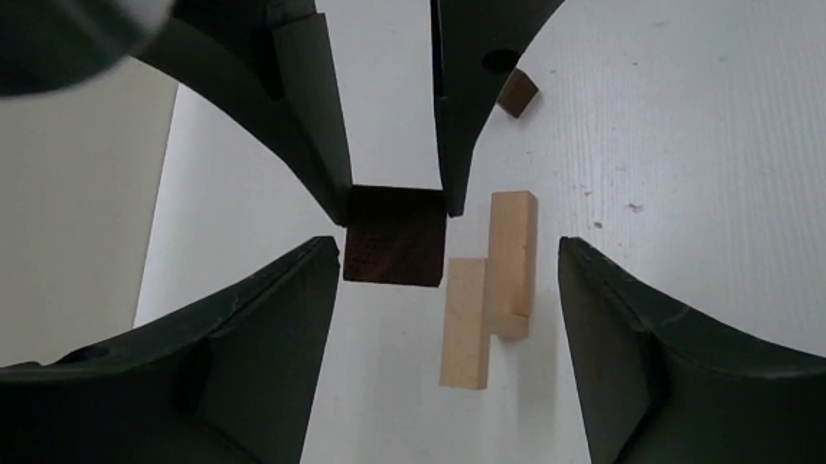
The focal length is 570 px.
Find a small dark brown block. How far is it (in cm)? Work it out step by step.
Pixel: (395, 232)
Endpoints: (347, 232), (444, 239)
Apparent size = sqrt((444 - 347)^2 + (239 - 232)^2) = 97 px
Physical size: about 2.9 cm
Depth = focal length * physical size / apparent size = 570 * 2.9 / 97 = 17.0 cm
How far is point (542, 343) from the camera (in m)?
0.393
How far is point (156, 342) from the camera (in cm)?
8.0
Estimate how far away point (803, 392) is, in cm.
4.4
